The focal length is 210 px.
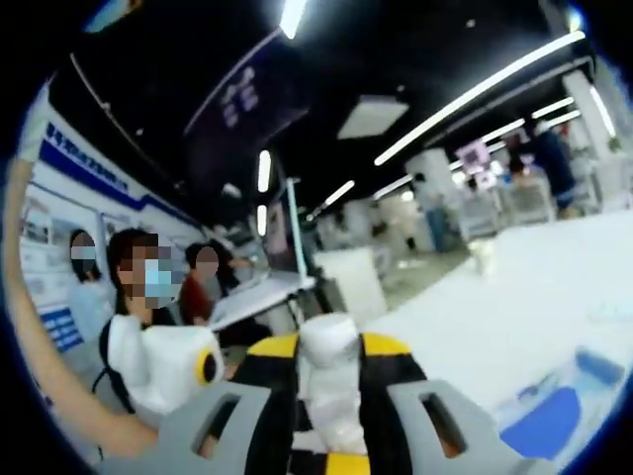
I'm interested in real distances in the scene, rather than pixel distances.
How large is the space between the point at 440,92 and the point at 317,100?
2127mm

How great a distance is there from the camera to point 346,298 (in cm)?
182.4

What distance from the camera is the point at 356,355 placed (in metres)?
0.101

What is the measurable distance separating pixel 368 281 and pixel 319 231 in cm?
314.2

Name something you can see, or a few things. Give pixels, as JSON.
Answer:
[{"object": "blue-and-white wall banner", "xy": [84, 163]}]

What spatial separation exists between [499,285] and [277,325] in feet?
4.799

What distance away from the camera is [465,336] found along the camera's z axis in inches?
10.55

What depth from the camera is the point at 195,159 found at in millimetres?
665

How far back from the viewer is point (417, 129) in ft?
11.686

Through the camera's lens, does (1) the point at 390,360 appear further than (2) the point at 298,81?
No

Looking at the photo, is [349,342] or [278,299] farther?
[278,299]

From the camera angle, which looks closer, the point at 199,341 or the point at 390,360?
the point at 390,360

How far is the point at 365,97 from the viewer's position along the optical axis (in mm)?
2336

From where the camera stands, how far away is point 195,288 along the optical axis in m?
1.378

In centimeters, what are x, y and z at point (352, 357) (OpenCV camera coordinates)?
(1.4, 6.3, 10.0)

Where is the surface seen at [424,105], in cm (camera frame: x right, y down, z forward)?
(176.1, -243.9, 288.1)

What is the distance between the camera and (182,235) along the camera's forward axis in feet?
10.974

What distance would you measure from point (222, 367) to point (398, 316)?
426mm
